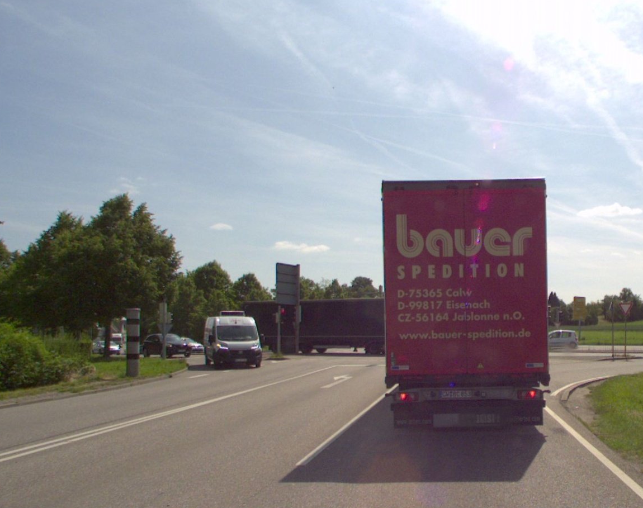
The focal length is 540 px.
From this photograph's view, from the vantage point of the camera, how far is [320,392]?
571 inches

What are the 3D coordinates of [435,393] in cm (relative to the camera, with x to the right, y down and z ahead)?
(223, 268, 1023)

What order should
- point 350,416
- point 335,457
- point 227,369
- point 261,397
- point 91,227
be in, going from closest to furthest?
point 335,457 → point 350,416 → point 261,397 → point 227,369 → point 91,227

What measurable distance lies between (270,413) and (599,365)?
17762mm

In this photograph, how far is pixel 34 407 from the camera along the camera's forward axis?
1364 centimetres

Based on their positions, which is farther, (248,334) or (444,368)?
(248,334)

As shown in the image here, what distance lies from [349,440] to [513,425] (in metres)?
2.65

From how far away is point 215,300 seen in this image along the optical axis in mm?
83732

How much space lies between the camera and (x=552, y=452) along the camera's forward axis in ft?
20.4

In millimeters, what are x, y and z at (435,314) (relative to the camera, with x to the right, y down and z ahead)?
(1826, 924, 8408)

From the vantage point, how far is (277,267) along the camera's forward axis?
39.3 meters

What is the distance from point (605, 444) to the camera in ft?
21.1

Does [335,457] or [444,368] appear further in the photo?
[444,368]

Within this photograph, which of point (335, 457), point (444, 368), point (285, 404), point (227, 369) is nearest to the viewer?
point (335, 457)

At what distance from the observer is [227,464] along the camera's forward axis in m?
6.75

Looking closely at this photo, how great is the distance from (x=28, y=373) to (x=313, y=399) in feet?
43.3

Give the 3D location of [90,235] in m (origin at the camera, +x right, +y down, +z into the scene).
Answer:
(-12.35, -0.75, 35.41)

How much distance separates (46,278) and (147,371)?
17.0m

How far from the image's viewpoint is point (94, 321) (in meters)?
40.5

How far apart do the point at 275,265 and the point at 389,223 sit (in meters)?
30.8

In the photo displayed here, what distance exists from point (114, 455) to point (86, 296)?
29.2 metres

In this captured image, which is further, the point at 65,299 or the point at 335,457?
the point at 65,299

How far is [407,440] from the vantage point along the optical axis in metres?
7.54
